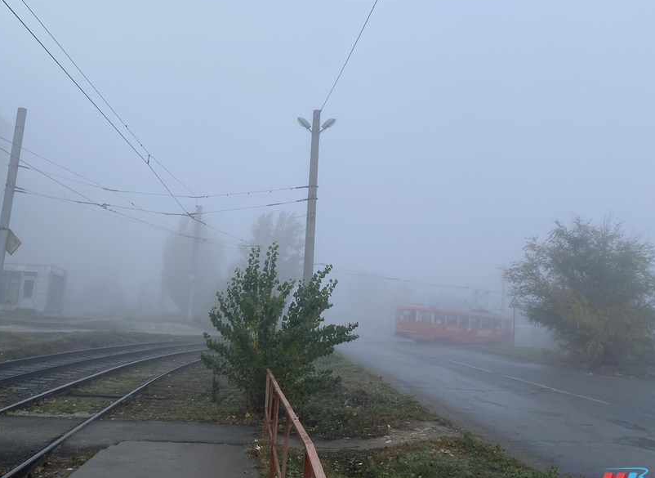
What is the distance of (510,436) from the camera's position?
10.4 metres

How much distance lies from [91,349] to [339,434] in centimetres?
1866

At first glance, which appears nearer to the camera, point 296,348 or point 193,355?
point 296,348

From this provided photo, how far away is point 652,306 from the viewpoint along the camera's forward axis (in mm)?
29668

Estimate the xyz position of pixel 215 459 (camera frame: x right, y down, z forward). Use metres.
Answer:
(-1.33, 2.61, 7.52)

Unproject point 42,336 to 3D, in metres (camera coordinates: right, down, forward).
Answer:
(-12.55, 4.28, 27.86)

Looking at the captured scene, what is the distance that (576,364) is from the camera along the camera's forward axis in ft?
99.9

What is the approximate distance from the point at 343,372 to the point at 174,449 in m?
11.7

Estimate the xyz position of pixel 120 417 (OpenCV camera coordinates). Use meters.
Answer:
(-3.43, 2.95, 10.53)

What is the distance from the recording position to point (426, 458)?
776 centimetres

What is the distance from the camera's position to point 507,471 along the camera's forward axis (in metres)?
7.38

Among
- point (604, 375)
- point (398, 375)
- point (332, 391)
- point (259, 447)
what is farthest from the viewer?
point (604, 375)

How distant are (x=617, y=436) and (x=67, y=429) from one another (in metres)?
8.71

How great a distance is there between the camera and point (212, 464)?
726cm

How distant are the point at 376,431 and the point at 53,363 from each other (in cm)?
1295

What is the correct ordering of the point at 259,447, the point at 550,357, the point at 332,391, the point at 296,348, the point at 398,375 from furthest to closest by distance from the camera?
the point at 550,357
the point at 398,375
the point at 332,391
the point at 296,348
the point at 259,447

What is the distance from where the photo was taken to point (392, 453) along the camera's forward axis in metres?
8.31

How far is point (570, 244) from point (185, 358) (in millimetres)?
19493

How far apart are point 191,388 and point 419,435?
748 centimetres

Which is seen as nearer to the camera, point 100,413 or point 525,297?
point 100,413

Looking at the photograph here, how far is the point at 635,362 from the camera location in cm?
3032

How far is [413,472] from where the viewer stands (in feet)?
23.7

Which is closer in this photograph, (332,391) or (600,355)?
(332,391)
